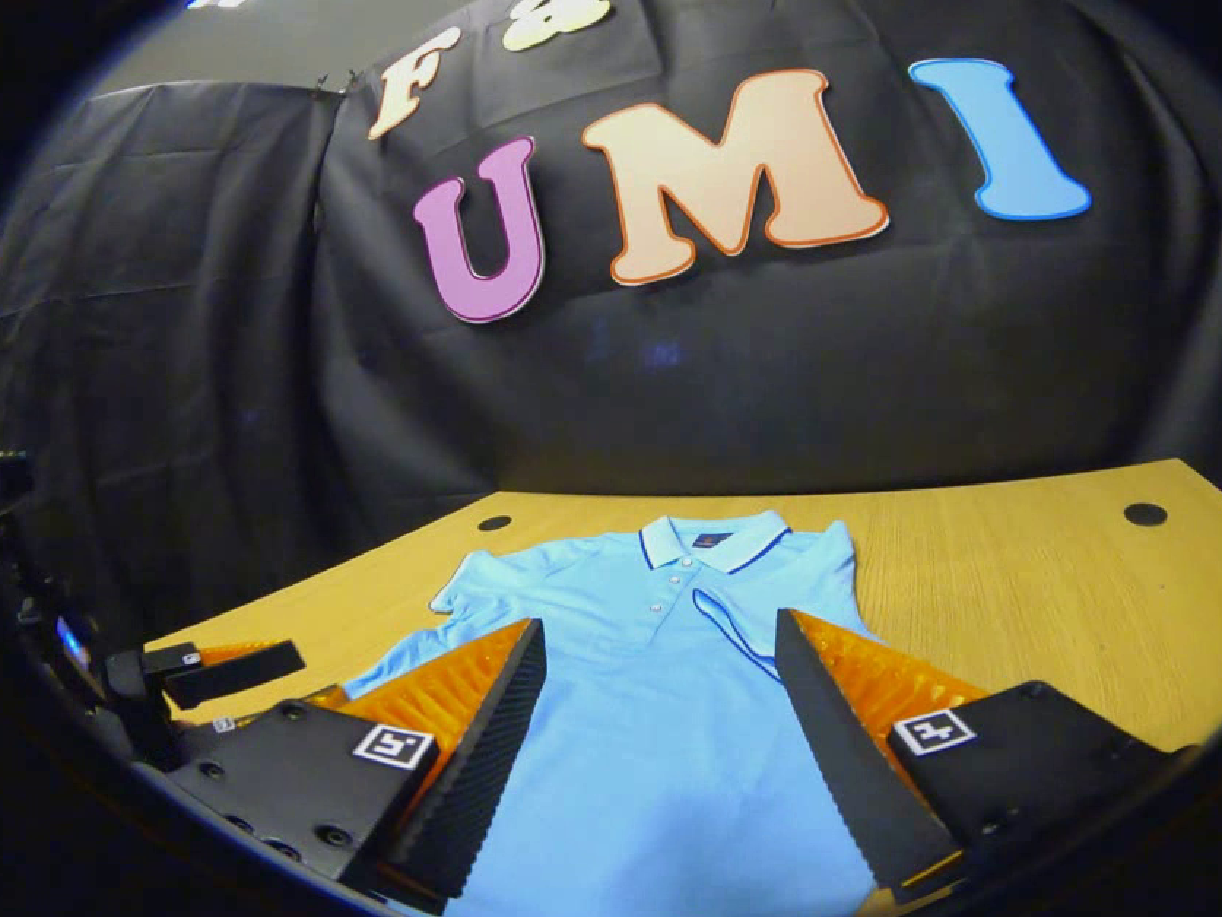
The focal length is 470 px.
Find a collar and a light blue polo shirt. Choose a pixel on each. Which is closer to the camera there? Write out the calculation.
Collar: at (751, 530), depth ~ 49.4 cm
Light blue polo shirt: at (705, 754), depth ~ 21.8 cm
Comparison: 21.8 < 49.4
Closer to the camera: light blue polo shirt
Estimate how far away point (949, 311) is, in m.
0.460
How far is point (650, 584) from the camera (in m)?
0.427
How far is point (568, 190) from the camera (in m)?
0.589
